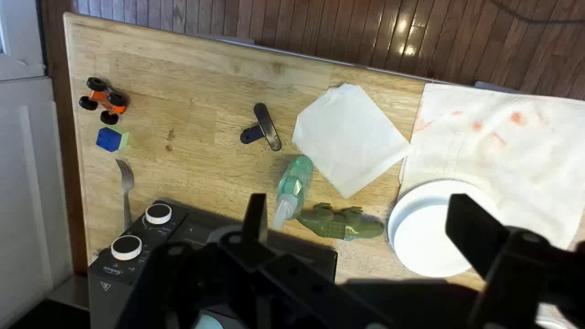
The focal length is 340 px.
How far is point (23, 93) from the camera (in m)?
1.601
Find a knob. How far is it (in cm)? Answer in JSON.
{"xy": [126, 246], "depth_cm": 51.1}
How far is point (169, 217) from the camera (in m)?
0.592
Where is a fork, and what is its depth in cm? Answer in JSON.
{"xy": [124, 168], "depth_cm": 66.2}
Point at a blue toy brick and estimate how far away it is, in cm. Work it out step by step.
Pixel: (108, 136)
Opposite edges: (97, 134), (119, 144)
Apparent size = √((119 − 97)² + (144 − 134)²) = 24 px
Physical size ≈ 4.3 cm
Depth = focal length × physical size ÷ apparent size = 340 × 4.3 ÷ 24 = 60.9 cm
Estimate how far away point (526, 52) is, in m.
1.260
